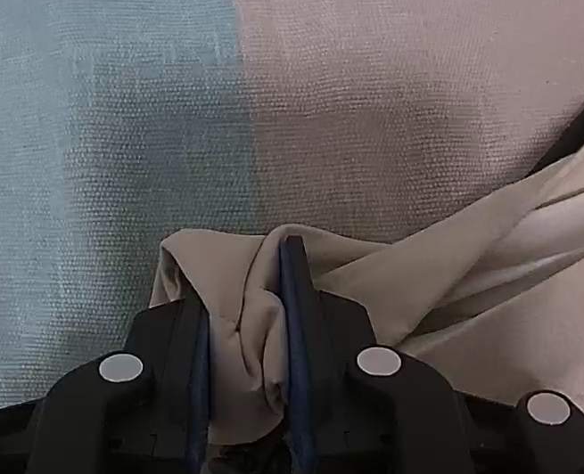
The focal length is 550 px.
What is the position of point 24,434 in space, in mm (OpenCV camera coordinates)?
(-38, 31, 70)

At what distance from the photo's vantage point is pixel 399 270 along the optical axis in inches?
5.00

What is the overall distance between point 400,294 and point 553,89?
76mm

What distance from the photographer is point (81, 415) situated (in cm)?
6.8

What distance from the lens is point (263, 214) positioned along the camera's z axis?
14.1 cm

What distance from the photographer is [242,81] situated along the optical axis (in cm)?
14.6

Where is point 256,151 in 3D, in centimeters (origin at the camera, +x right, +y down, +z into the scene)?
(-0.9, -2.2, 14.3)

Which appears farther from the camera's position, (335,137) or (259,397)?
(335,137)

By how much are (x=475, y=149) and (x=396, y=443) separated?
0.316 feet

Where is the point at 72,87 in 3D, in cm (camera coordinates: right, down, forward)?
(-6.3, -4.2, 14.4)

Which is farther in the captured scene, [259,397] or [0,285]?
[0,285]

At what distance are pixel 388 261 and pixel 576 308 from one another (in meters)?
0.047

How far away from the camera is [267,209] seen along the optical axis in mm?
142

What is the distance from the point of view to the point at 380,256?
130mm

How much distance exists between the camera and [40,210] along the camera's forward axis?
142mm

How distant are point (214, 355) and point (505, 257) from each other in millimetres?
71

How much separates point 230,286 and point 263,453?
0.128 feet

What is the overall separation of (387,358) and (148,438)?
37mm

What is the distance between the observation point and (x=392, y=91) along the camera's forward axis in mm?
144

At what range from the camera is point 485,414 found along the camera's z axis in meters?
0.079

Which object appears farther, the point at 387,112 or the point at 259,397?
the point at 387,112
